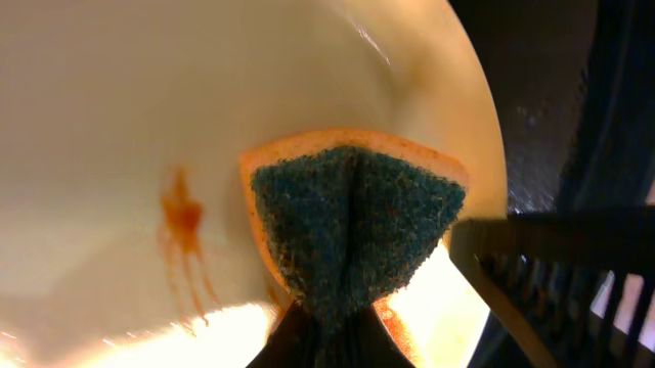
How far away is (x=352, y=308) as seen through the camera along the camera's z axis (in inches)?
2.98

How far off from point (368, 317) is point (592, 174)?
15.3 centimetres

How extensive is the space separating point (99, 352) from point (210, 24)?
0.280 feet

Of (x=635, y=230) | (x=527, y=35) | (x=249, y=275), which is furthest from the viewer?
(x=527, y=35)

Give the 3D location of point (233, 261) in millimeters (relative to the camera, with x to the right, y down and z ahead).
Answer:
(-26, 21, 89)

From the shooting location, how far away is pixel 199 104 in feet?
0.254

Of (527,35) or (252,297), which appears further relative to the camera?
(527,35)

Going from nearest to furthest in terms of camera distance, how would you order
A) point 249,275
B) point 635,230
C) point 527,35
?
point 635,230 → point 249,275 → point 527,35

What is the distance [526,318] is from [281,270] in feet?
0.217

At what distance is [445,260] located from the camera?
0.118 meters

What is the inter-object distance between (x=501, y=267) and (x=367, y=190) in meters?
0.054

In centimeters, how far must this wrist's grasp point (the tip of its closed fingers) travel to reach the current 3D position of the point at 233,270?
2.8

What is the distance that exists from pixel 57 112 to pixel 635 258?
0.117 meters

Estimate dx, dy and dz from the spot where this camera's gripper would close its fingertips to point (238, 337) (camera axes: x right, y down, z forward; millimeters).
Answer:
(-26, 11, 1)

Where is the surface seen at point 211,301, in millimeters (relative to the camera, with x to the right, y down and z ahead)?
(-32, 31, 89)

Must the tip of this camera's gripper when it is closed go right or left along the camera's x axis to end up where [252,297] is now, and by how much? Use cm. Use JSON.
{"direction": "left", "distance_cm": 2.1}

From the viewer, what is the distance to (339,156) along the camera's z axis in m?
0.076

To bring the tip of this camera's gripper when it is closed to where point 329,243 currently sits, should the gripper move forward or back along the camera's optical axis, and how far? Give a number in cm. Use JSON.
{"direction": "back", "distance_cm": 2.2}

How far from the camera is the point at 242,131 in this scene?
0.272ft

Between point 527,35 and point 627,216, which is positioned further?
point 527,35

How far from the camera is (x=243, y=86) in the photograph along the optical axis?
0.081 meters

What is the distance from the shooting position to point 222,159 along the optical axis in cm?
8.2

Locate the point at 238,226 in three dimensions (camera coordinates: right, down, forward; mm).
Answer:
(-24, 11, 87)

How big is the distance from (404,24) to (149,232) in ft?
0.282

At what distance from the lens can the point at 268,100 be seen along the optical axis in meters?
0.084

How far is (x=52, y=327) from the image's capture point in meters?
0.078

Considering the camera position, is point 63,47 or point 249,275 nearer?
point 63,47
